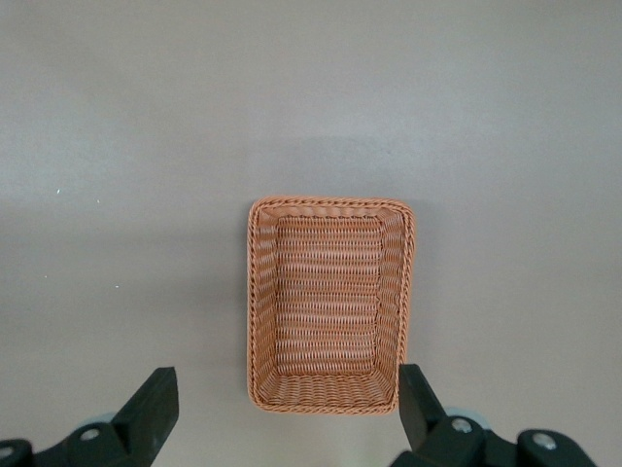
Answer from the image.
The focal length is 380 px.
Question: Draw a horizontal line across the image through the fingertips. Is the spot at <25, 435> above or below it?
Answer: below

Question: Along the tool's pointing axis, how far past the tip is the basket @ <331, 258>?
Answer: 44.2 centimetres

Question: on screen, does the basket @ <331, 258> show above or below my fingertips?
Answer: above

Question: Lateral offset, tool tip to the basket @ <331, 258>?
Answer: 4.5 centimetres to the right

